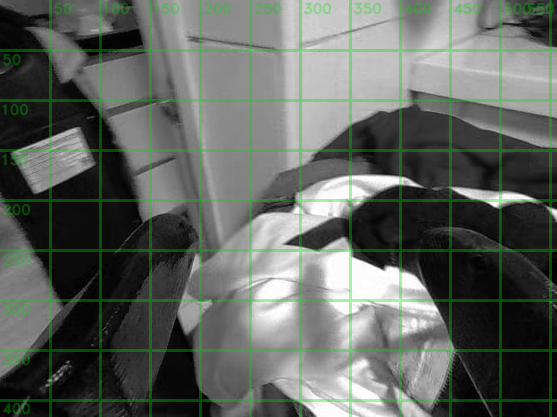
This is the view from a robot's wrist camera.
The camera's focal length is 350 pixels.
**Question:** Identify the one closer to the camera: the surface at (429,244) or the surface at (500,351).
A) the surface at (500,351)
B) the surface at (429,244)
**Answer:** A

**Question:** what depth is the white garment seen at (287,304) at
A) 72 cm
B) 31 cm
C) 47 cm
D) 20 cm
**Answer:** D

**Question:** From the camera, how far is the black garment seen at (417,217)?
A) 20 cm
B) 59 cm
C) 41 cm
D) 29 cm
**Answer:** A

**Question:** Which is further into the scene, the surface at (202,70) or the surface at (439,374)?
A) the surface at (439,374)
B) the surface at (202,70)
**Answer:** B

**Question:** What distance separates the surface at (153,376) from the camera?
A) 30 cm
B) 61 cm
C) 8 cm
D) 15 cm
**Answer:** C

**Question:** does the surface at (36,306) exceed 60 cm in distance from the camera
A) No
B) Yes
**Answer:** A

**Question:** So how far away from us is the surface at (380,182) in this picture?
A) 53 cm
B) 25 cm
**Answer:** B

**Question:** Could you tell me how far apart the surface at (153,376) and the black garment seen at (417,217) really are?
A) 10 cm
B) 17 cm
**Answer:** B

